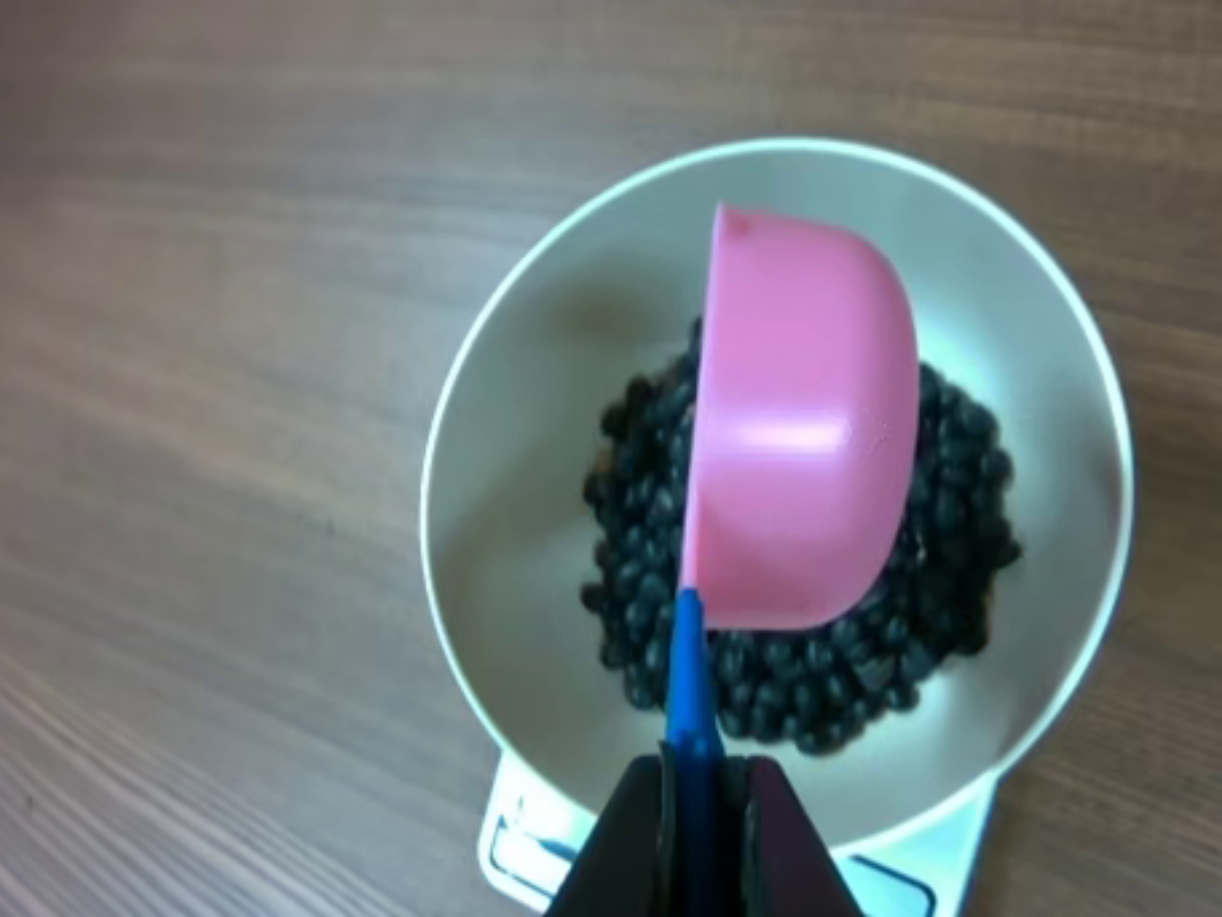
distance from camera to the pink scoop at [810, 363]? The depth is 0.128 metres.
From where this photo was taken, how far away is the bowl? The depth is 0.250 metres.
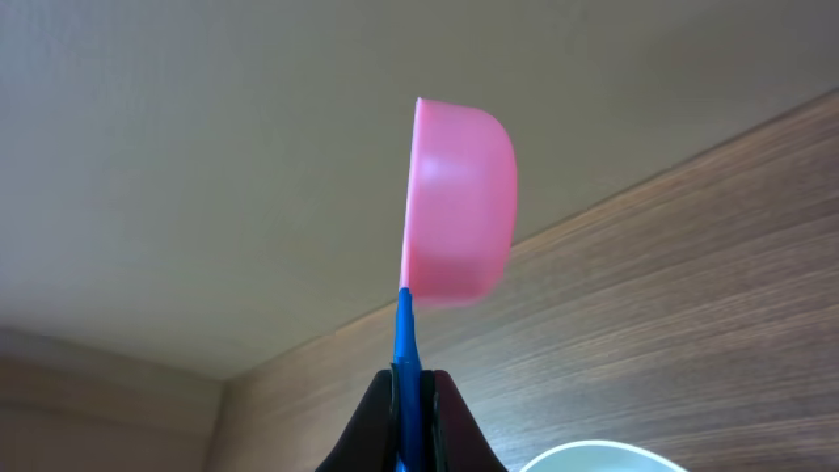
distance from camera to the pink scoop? The depth is 0.129 metres.
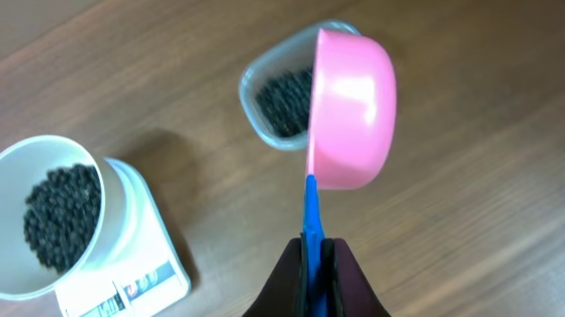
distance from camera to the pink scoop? The depth is 0.127 metres.
